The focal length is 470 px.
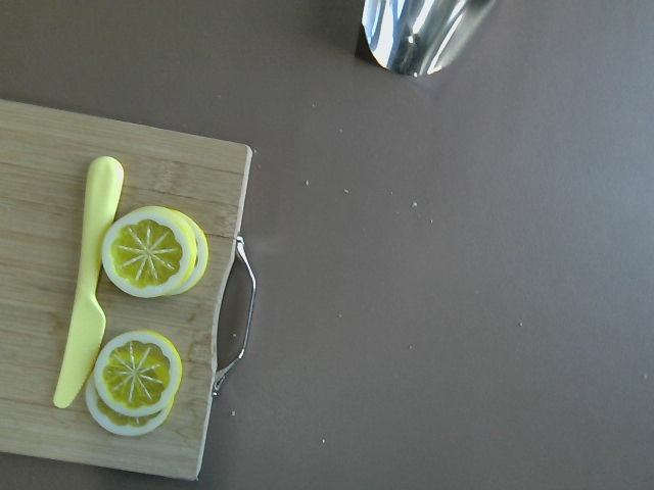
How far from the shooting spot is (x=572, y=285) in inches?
14.25

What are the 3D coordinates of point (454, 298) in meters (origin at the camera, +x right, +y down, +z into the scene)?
(0.095, 0.042, 0.357)

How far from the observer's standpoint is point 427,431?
359mm

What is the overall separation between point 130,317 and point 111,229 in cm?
6.3

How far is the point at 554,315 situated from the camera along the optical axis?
36.2 centimetres

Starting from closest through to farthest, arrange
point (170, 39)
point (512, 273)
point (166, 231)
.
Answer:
point (166, 231), point (170, 39), point (512, 273)

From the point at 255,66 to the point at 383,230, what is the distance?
0.151 m

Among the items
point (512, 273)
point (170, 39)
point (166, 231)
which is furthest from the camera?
point (512, 273)

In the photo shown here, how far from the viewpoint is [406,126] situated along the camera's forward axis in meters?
0.349

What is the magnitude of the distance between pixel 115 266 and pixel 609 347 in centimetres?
36.9

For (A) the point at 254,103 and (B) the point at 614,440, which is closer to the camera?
(A) the point at 254,103

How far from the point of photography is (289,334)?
0.350 m

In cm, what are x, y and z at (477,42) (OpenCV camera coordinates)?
(11.1, -14.9, 35.0)

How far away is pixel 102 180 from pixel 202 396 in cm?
16.3

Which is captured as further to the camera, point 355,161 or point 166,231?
point 355,161

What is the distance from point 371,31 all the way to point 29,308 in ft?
0.990

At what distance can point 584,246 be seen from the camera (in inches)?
14.23

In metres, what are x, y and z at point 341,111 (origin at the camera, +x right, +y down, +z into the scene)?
(0.010, -0.097, 0.346)

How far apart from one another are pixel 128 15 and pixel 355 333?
0.281 metres

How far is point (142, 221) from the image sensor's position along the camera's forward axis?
1.026 ft

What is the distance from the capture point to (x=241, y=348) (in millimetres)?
345

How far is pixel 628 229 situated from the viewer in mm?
363
